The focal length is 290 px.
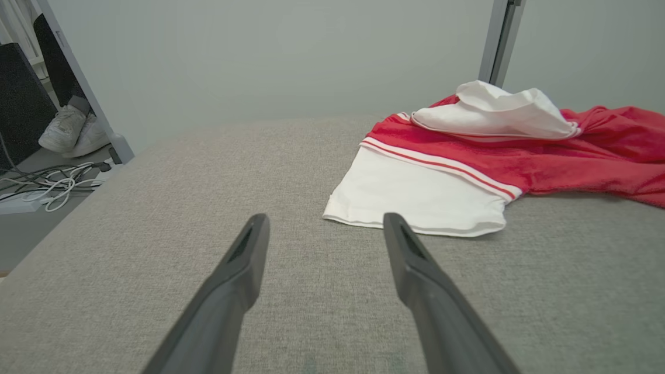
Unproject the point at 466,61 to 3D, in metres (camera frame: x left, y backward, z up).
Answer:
(-0.301, -0.644, 0.282)

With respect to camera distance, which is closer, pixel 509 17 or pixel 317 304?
pixel 317 304

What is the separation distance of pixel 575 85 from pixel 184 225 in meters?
0.863

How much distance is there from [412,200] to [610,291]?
0.443 feet

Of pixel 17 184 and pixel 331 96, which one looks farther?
pixel 17 184

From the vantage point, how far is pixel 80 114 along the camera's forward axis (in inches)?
45.93

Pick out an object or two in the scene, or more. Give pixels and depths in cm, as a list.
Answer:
- white sleeve [421,194]: 24.7 cm

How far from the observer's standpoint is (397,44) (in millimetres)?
626

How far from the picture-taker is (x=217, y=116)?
0.743 m

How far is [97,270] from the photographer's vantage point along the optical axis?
0.226 m

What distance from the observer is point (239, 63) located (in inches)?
26.09

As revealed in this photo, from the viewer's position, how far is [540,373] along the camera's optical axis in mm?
143

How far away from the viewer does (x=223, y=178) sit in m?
0.308

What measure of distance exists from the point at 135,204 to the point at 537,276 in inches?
13.73

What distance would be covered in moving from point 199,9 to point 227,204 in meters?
0.542

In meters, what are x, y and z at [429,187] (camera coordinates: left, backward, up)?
(-0.084, -0.253, -0.001)

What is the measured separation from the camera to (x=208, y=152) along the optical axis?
36.7 centimetres

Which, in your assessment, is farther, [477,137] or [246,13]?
[246,13]
